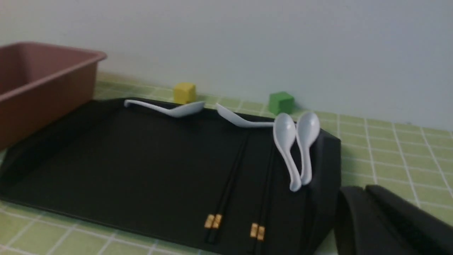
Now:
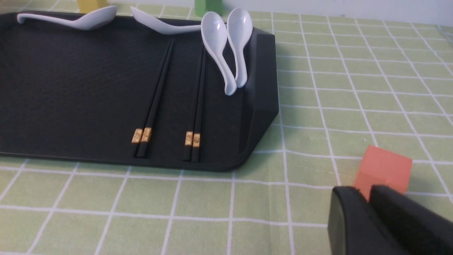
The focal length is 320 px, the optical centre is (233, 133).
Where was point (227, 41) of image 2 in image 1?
[295, 140]
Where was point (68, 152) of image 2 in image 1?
[151, 227]
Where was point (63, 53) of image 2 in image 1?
[156, 136]
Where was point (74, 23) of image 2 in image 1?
[169, 111]
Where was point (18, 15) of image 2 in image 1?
[125, 101]
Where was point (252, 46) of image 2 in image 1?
[318, 148]
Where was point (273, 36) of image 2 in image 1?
[339, 140]
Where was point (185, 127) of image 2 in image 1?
[251, 218]
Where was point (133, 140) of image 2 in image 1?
[206, 225]
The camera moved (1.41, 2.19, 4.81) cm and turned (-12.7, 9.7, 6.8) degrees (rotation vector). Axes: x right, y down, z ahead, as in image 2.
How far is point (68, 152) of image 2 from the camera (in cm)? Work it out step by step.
Same point in image 1: (151, 227)
Lens distortion: small
With the camera's turn undone = (151, 227) rotated by (12.7, -9.7, -6.8) degrees = (103, 169)
Parallax in x = 103 - 68 = 35 px
Pixels from centre = 103 - 233 = -130 px
Depth = (focal length * move right - pixels from centre * move ahead) / parallax = (320 * 1.41 - (-130) * 4.81) / 35 = (451.2 - (-625.3)) / 35 = 1076.5 / 35 = 30.8 cm
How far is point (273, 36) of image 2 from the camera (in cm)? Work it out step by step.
Same point in image 1: (339, 140)
Lens distortion: small
With the camera's turn undone = (339, 140) rotated by (12.7, -9.7, -6.8) degrees = (279, 60)
Parallax in y = 60 - 36 = 24 px
Pixels from centre = 60 - 133 = -73 px
Depth = (focal length * move down - pixels from centre * move ahead) / parallax = (320 * 2.19 - (-73) * 4.81) / 24 = (700.8 - (-351.13)) / 24 = 1051.93 / 24 = 43.8 cm
